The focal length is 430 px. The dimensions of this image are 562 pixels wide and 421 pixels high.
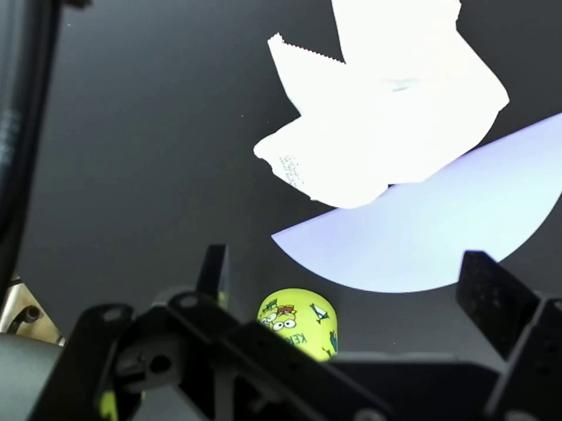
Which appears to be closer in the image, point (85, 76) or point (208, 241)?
point (85, 76)

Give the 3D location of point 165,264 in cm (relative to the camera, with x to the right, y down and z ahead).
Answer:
(-12.0, 5.6, 44.4)

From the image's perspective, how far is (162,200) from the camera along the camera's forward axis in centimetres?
40.4

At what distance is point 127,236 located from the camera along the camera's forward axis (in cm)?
43.1

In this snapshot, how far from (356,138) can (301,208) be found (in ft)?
0.270

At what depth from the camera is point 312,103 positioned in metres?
0.337

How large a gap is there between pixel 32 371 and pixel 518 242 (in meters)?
1.164

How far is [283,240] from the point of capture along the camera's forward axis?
41.0cm

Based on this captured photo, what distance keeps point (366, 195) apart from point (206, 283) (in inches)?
10.48

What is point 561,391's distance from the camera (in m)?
0.079

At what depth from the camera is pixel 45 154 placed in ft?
1.293

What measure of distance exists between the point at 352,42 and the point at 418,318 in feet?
0.912

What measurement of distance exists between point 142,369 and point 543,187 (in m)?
0.352

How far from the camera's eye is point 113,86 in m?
0.353

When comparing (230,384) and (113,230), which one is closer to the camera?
(230,384)

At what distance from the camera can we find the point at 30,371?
1.081 meters

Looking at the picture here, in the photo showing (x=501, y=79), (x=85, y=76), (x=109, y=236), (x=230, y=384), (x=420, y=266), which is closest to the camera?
(x=230, y=384)

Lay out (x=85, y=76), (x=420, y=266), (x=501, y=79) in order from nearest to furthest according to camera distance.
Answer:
(x=501, y=79) → (x=85, y=76) → (x=420, y=266)

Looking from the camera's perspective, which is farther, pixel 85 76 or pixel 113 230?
pixel 113 230

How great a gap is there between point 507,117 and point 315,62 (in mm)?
151

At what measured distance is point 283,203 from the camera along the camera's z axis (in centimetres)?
39.0

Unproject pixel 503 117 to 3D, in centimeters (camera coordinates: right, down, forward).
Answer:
(16.7, -7.0, 33.1)

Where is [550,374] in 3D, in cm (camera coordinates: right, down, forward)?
(5.2, 3.2, 8.5)
